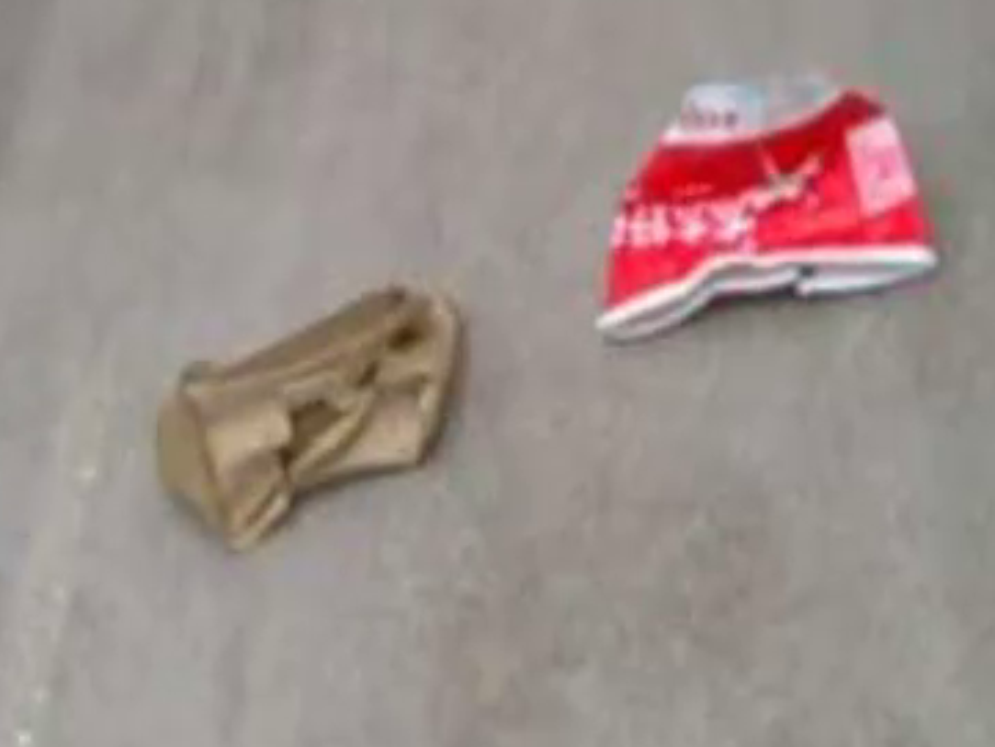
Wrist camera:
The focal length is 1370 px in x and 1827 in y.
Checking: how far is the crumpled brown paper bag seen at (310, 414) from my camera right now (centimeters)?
About 72.8cm.
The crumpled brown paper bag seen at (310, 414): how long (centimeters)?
close to 18.0cm
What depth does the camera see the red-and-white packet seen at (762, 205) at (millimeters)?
694mm.
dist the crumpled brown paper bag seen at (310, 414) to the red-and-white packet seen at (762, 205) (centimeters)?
Close to 24.8cm.
